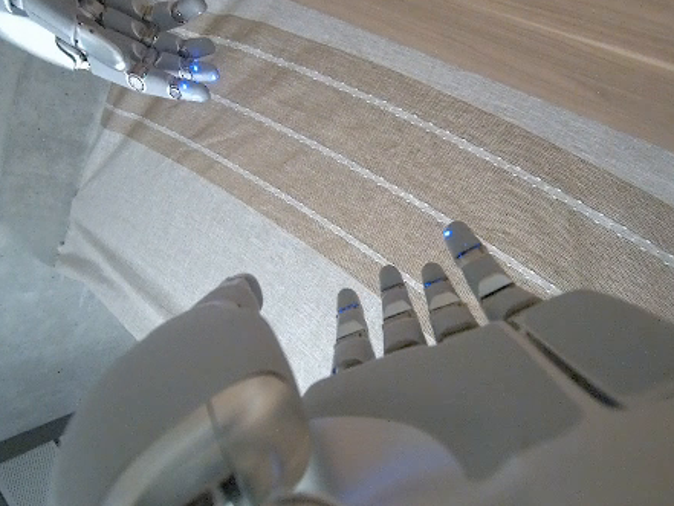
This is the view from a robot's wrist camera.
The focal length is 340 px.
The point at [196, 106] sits 78.5 cm from the camera.
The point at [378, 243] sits 59.8 cm from the camera.
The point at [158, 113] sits 84.3 cm from the camera.
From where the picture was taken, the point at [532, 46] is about 39.3 cm away.
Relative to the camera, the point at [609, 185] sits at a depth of 46.2 cm.
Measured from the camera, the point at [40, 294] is 108.5 cm away.
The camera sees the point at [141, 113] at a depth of 87.0 cm.
